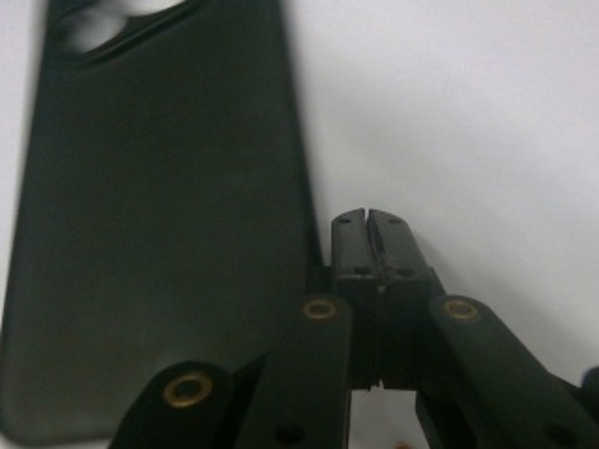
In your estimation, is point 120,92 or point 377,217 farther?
point 120,92

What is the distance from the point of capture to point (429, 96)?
0.426ft

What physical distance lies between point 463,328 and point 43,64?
0.467 ft

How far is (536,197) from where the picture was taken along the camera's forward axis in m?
0.118

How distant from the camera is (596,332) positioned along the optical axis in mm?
105

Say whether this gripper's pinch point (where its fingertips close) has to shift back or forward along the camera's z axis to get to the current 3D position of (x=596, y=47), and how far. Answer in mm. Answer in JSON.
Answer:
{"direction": "forward", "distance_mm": 24}

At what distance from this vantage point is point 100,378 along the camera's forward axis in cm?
9.2

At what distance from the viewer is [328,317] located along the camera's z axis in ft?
0.224

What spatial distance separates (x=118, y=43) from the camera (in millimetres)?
127

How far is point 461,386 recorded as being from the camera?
0.056 metres

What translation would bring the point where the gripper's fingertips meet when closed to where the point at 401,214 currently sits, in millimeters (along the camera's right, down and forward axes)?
(14, -9, 5)

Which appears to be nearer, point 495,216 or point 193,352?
point 193,352

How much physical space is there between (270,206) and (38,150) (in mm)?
63

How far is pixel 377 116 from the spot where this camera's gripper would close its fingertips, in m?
0.044

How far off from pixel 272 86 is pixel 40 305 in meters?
0.081

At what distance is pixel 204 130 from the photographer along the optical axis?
0.371ft

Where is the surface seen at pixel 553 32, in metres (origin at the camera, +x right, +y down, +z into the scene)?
(0.090, -0.068, 0.138)

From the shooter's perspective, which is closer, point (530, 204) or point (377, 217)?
point (377, 217)

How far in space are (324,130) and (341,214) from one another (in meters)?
0.040

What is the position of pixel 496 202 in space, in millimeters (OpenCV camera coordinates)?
(59, -6, 117)

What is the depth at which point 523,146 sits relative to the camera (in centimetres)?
12.3

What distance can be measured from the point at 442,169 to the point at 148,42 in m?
0.098

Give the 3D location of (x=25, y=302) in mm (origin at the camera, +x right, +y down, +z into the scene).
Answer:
(-63, 18, 98)

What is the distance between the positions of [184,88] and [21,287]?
66 millimetres

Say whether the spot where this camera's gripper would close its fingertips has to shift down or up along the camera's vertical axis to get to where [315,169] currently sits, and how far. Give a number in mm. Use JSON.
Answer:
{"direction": "up", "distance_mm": 22}
